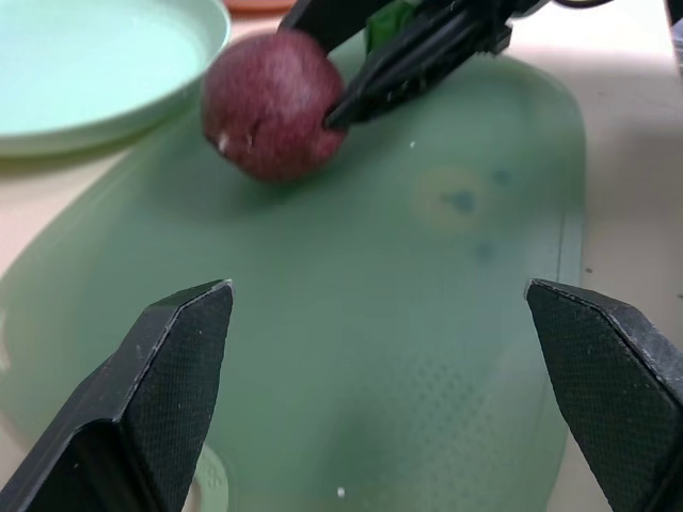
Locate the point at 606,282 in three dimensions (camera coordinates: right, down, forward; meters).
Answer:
(0.112, 0.010, 0.176)

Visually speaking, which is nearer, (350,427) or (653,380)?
(653,380)

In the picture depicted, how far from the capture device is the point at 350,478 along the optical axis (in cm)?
12.4

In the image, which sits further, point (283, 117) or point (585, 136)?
point (585, 136)

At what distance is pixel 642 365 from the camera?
2.49 inches

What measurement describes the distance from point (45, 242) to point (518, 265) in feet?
0.64

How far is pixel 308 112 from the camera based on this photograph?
6.27 inches

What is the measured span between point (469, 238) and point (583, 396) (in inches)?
4.39

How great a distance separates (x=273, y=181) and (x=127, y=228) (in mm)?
65

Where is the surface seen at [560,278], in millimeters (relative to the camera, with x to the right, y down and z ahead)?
(91, 9, 175)

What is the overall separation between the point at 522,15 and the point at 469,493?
17.3 centimetres

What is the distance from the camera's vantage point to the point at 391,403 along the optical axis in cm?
13.8

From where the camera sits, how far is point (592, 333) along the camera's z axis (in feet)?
0.25

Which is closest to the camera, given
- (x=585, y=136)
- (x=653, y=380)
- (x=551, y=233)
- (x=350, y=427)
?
(x=653, y=380)

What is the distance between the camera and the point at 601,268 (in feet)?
0.59

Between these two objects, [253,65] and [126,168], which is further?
[126,168]

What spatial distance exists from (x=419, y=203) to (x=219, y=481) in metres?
0.14

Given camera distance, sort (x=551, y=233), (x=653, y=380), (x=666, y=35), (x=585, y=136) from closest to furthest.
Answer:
(x=653, y=380), (x=551, y=233), (x=585, y=136), (x=666, y=35)

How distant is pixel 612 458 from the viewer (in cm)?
7.0

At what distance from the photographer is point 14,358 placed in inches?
5.51

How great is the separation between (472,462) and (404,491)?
0.02 m

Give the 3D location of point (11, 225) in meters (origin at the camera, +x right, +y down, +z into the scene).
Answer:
(-0.141, -0.014, 0.177)

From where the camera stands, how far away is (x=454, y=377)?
145 millimetres
